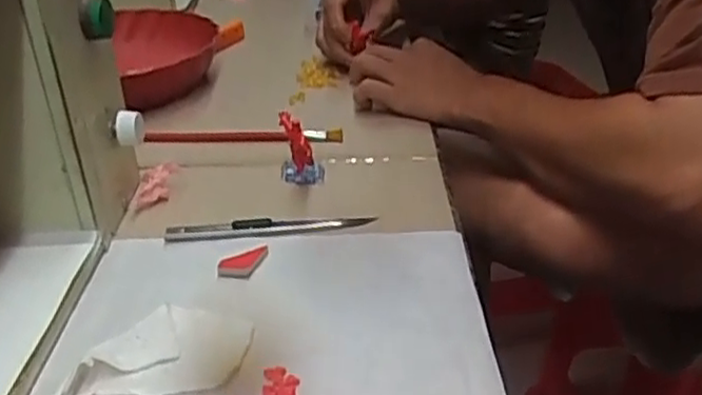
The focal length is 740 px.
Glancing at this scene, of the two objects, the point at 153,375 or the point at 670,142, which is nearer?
the point at 153,375

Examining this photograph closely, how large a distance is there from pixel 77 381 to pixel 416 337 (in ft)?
0.605

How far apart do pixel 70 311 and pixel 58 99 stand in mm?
128

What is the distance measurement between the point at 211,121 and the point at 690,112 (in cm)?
53.6

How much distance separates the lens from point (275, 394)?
0.377 metres

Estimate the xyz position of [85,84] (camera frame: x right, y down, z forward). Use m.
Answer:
(-0.173, -0.074, 0.484)

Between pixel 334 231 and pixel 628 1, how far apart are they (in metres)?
0.382

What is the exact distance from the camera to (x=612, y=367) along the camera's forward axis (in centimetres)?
128.6

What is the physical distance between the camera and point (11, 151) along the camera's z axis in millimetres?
458

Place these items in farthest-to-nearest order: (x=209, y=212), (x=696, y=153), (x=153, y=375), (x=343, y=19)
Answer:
1. (x=343, y=19)
2. (x=209, y=212)
3. (x=696, y=153)
4. (x=153, y=375)

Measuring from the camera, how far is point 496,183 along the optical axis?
60.0 cm

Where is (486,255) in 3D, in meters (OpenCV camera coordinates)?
(0.112, 0.048, 0.614)

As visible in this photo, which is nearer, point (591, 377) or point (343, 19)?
point (343, 19)

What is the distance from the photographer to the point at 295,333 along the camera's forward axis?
1.425 ft

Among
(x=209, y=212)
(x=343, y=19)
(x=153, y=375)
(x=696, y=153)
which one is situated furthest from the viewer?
(x=343, y=19)

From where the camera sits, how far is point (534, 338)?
141.2 cm

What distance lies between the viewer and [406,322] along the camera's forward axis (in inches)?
17.11

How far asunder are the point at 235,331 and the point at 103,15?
0.740ft

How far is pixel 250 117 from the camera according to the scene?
87.0 cm

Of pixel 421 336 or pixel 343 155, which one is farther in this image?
pixel 343 155

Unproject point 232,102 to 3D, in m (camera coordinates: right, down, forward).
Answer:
(-0.133, -0.106, 0.832)

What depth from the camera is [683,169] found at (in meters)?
0.450

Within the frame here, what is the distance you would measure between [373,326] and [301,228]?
10.8cm
